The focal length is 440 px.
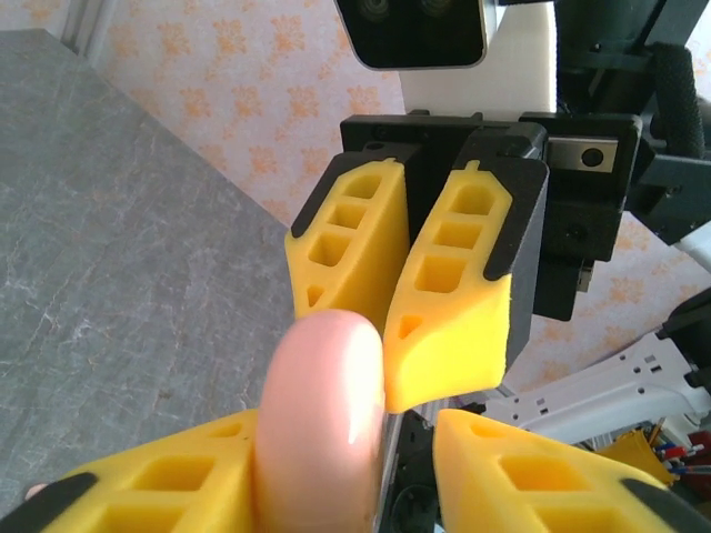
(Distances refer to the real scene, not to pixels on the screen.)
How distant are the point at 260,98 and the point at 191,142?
0.516ft

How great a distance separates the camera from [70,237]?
46.5 centimetres

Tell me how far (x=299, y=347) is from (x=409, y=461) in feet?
1.745

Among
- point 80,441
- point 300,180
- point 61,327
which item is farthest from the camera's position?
point 300,180

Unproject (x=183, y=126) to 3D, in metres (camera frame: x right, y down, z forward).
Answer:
(-0.283, -0.240, 0.739)

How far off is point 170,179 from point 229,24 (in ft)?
0.808

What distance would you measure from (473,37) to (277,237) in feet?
1.935

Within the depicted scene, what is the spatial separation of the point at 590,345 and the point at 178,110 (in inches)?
31.91

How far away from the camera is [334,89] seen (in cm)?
64.8

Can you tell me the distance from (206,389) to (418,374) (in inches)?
16.15

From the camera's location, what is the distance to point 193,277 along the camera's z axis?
537 millimetres

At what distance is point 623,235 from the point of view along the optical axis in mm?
651

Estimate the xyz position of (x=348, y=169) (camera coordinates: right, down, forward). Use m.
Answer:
(-0.001, -0.031, 0.138)

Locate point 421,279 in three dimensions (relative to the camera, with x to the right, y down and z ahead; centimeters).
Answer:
(1.8, 0.3, 10.7)

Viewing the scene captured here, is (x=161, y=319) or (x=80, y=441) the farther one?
(x=161, y=319)

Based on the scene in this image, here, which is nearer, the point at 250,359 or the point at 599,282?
the point at 250,359

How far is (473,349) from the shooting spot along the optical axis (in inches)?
4.01

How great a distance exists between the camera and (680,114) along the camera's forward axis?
19.0 cm

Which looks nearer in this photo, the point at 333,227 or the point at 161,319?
the point at 333,227

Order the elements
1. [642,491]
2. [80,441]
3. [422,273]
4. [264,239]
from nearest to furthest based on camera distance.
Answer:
[642,491] < [422,273] < [80,441] < [264,239]

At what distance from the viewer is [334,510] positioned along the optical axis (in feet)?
0.222

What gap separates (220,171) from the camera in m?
0.766

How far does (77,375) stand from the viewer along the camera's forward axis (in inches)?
15.24
